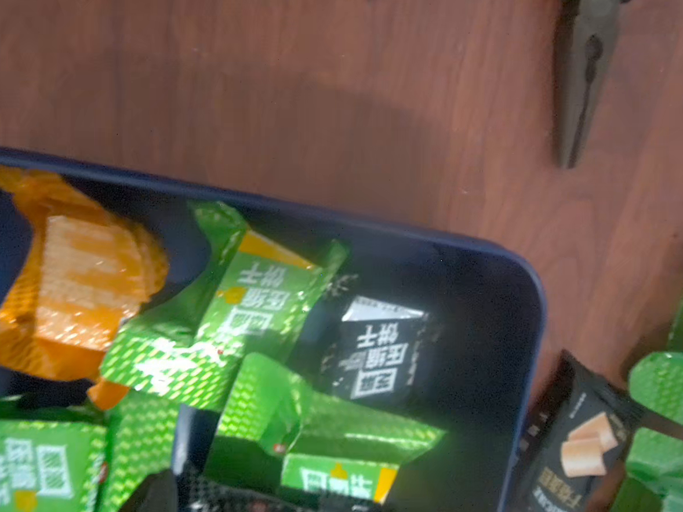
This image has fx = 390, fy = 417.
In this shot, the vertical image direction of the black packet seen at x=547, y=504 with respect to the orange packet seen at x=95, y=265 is down.
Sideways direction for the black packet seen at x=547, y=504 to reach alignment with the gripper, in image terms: left.
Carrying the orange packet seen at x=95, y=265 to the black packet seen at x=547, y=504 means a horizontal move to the right in the frame.
